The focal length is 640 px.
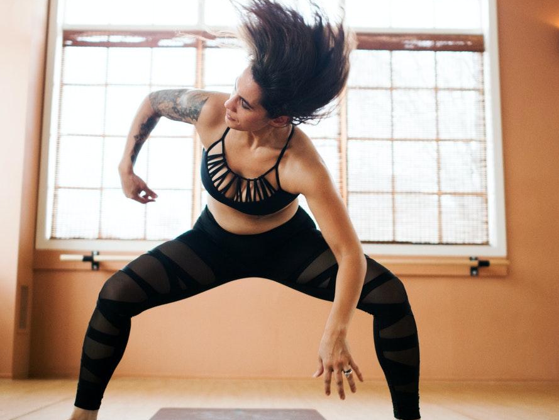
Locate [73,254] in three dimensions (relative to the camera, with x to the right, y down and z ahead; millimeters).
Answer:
(-1391, 298, 4267)

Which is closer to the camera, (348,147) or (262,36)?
(262,36)

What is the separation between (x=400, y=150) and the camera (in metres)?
4.58

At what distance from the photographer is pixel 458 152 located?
182 inches

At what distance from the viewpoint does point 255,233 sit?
76.1 inches

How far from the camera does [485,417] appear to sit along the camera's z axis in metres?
2.69

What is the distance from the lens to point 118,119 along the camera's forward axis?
4.51 meters

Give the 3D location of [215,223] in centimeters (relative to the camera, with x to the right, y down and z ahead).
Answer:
(-20, 4, 196)

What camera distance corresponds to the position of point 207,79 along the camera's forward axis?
457 centimetres

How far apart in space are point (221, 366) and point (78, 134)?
1896 millimetres

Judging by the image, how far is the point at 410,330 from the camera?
187 cm

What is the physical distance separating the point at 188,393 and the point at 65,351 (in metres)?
1.24

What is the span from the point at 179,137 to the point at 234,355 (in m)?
1.56

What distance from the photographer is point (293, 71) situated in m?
1.59

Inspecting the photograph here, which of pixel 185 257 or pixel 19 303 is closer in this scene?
pixel 185 257

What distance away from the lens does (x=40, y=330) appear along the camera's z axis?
419cm

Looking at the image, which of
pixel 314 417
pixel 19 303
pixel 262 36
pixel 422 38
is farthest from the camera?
pixel 422 38

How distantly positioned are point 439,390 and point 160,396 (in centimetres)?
166

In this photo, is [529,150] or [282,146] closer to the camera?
[282,146]

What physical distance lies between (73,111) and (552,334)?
3.62m

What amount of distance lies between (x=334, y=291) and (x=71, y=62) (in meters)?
3.46

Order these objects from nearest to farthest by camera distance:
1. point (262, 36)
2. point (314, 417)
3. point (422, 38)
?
point (262, 36)
point (314, 417)
point (422, 38)

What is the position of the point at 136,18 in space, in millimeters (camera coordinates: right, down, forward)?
(-1042, -1395, 4639)
